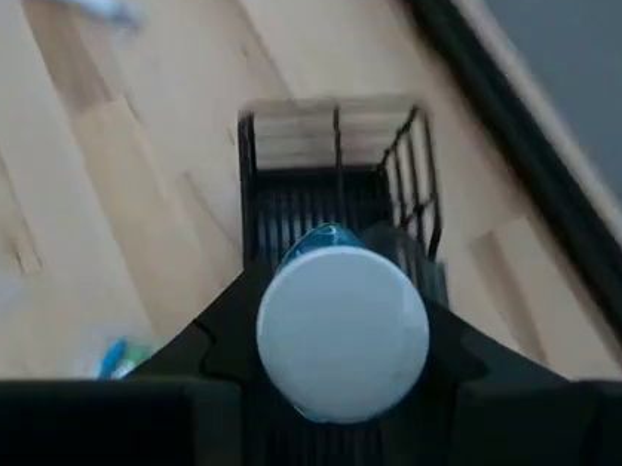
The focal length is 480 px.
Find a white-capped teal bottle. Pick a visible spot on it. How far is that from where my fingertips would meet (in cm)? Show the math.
Where the fingertips would meet: pixel (318, 282), depth ≈ 10.9 cm
White-capped teal bottle: pixel (343, 331), depth ≈ 6.6 cm
Ahead = object depth − fingertip depth = 6.6 − 10.9 = -4.3 cm
Right of the fingertips ≈ -0.1 cm
Down from the fingertips ≈ -0.1 cm
Total distance = √(ahead² + right² + down²) = √((-4.3)² + (-0.1)² + (-0.1)²) = 4.3 cm
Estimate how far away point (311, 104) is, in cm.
29.8
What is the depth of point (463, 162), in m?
0.288
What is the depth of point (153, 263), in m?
0.274
